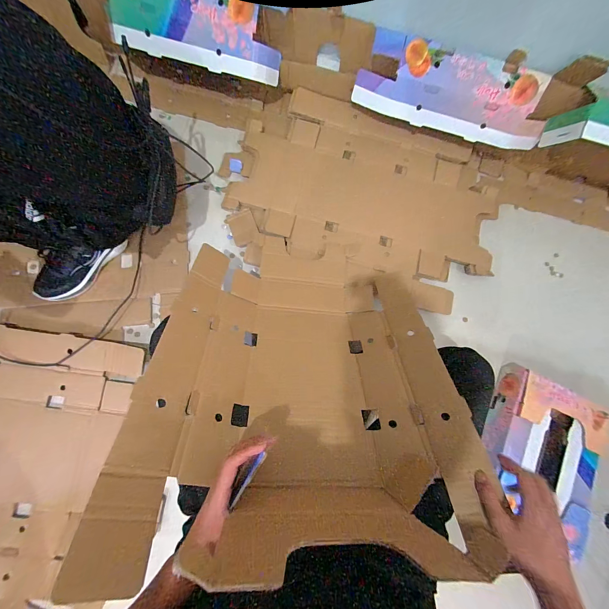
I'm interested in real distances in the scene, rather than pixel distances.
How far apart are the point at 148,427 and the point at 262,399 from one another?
19.8 centimetres

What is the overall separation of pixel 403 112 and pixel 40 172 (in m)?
0.906

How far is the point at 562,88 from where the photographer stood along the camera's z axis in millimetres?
678

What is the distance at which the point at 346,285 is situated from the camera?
752 millimetres

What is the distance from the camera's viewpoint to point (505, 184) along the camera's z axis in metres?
0.910

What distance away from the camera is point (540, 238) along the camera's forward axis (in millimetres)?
856

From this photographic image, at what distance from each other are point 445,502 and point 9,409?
3.416 feet

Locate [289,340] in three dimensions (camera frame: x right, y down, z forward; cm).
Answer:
(-3.6, 8.9, 63.3)

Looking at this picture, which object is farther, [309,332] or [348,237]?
[348,237]

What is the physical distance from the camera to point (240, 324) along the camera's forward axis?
1.963 ft

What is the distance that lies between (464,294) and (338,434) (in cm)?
60.9

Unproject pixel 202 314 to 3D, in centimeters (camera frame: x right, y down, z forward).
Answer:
(-21.7, 2.0, 55.1)

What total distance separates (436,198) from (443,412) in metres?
0.676

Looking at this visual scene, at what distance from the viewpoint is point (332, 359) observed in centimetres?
61.5

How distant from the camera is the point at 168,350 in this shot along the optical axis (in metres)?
0.450

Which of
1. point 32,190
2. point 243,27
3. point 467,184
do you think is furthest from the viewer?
point 467,184

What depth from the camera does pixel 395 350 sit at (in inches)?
23.81

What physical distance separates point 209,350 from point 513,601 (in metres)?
0.561

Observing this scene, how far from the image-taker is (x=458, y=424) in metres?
0.465

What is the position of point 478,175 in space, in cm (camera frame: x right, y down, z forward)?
(58.4, -43.2, 86.5)

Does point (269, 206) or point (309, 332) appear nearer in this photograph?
point (309, 332)

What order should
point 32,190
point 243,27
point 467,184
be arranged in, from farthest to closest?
point 467,184, point 243,27, point 32,190

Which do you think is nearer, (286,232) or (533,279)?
(286,232)
